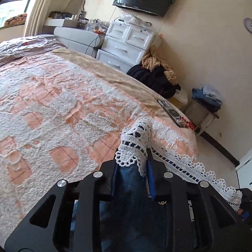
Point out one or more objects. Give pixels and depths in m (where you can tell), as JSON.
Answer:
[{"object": "bed", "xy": [45, 108], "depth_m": 0.244}, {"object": "pants", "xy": [130, 186], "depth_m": 0.084}, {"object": "lace hem", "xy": [135, 143]}]

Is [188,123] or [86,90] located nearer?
[86,90]

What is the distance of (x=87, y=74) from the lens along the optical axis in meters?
0.434

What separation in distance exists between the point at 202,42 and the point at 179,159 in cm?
155.3

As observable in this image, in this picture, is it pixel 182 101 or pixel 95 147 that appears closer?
pixel 95 147

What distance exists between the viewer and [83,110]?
28.4 centimetres

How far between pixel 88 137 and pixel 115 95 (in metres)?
0.201

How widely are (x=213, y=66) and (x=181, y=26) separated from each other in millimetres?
625

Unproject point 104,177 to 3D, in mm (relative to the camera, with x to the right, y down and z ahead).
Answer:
(-15, 36, 76)

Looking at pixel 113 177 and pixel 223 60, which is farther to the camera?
pixel 223 60

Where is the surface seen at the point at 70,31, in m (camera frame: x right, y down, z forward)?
(-0.850, -1.385, 1.197)

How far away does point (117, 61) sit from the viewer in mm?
1185

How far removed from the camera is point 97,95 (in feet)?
1.159

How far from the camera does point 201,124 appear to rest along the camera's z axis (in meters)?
1.257

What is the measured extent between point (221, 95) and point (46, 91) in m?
1.662

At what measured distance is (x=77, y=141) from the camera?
0.745 feet

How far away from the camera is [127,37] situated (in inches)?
39.00

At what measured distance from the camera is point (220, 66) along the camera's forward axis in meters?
0.965
